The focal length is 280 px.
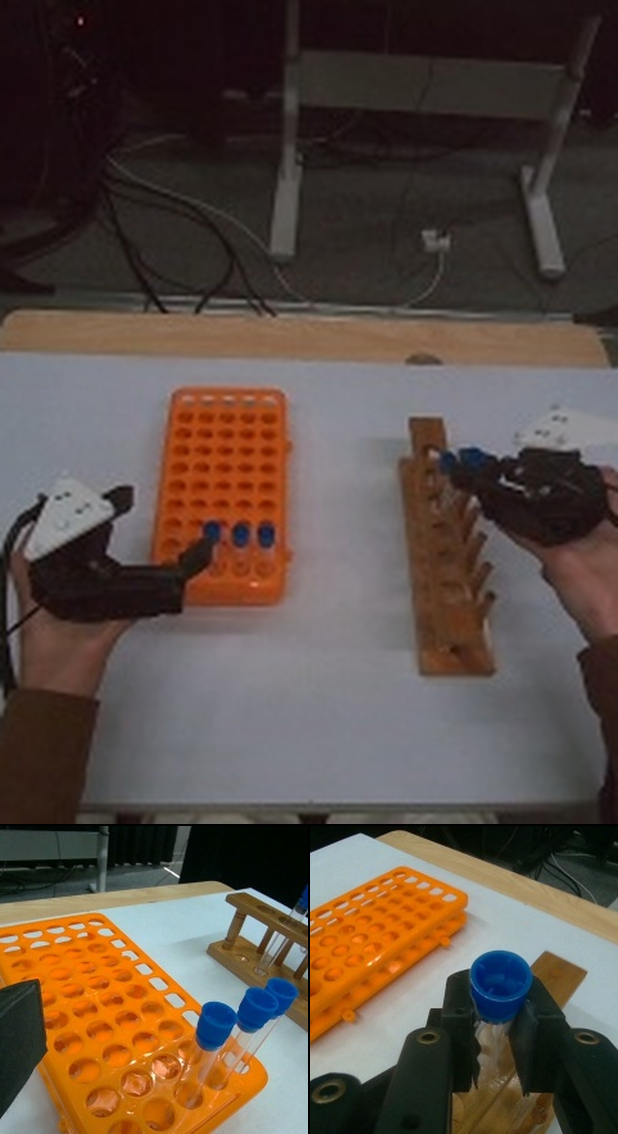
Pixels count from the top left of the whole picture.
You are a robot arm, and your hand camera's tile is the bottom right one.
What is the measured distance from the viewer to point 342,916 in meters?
0.306

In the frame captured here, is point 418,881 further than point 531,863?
No

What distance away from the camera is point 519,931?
1.177 feet

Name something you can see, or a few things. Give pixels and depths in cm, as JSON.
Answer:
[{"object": "blue-capped test tube", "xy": [500, 983], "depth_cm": 8.7}]

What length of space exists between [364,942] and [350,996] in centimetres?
5.6

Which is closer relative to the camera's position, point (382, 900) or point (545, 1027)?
point (545, 1027)

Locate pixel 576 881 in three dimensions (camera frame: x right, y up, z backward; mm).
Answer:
(661, 578, -1635)

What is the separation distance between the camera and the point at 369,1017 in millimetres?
277

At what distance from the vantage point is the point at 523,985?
3.25 inches

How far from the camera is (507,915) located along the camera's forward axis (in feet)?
1.252

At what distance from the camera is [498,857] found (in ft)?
5.181

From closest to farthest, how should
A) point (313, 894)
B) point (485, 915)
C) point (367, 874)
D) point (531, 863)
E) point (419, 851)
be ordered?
point (485, 915)
point (313, 894)
point (367, 874)
point (419, 851)
point (531, 863)

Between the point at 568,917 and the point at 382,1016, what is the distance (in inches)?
11.77

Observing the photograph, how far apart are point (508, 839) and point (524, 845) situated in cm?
11.3

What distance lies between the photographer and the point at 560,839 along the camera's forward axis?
1.815m

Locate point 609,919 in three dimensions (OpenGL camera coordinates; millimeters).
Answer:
(213, 89, -407)

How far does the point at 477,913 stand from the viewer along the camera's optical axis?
386 mm

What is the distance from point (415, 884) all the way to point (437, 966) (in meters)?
0.112
